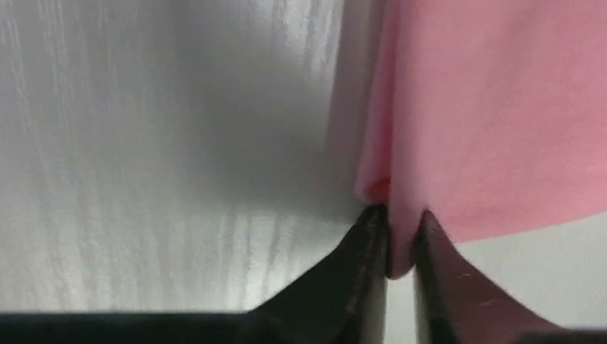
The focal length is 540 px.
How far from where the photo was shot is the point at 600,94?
0.485 ft

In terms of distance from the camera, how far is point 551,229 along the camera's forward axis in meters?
0.194

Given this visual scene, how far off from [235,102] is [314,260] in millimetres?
57

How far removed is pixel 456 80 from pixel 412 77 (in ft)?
0.043

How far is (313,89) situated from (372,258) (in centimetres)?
3.7

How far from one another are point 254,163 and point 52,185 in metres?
0.038

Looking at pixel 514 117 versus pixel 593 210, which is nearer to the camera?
pixel 514 117

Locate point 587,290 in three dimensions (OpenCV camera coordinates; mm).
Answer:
(139, 59, 250)

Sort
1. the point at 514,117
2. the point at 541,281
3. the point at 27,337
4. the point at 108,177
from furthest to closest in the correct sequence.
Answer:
the point at 541,281, the point at 514,117, the point at 108,177, the point at 27,337

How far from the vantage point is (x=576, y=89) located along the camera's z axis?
142mm

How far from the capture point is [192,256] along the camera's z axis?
0.433ft

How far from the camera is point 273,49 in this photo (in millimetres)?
107

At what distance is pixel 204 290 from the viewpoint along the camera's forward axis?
14.1cm

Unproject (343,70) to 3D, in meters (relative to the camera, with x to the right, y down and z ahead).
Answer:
(0.009, -0.022, 0.115)

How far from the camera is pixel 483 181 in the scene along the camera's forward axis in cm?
15.0

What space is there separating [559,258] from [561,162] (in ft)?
0.231

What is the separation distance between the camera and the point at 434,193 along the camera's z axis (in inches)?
5.63

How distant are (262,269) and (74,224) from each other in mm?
47

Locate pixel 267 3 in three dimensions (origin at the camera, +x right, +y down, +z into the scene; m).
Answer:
(-0.006, -0.031, 0.100)

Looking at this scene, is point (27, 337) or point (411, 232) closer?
point (27, 337)

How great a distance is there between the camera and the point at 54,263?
118 millimetres

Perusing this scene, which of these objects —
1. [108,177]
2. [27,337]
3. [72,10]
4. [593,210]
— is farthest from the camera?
[593,210]

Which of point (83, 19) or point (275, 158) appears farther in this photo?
point (275, 158)
